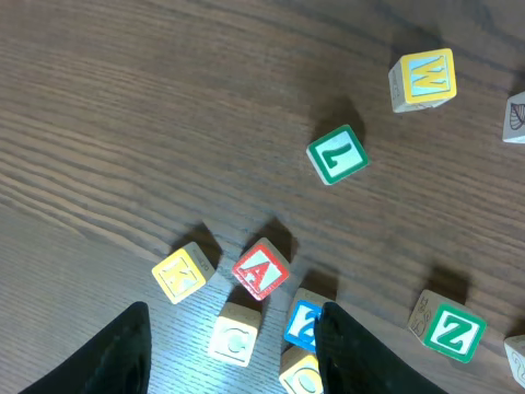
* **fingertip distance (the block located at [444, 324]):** 190 millimeters
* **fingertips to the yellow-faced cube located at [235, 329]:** right by 4 millimeters, then down by 117 millimeters, then forward by 108 millimeters
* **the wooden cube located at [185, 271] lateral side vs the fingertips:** left
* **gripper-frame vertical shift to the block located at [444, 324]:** down by 96 millimeters
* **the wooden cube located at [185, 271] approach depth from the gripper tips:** 130 millimeters
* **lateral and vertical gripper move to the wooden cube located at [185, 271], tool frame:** left by 31 millimeters, then down by 84 millimeters
